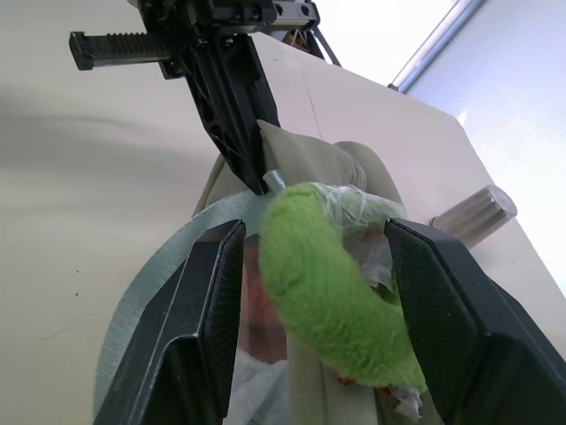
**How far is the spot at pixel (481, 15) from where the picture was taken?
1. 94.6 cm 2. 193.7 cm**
1. 94.6 cm

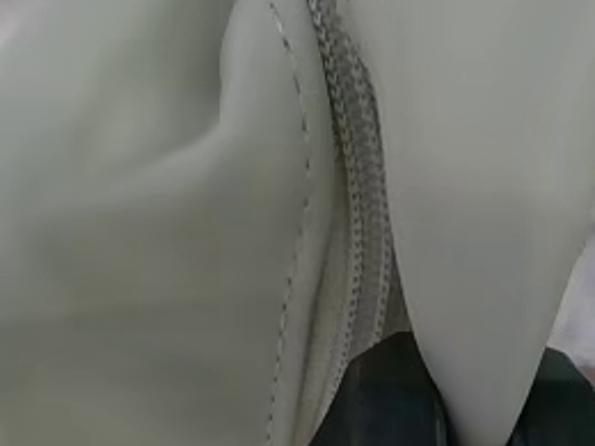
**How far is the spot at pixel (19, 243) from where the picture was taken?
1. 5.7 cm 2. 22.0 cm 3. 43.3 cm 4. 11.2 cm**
4. 11.2 cm

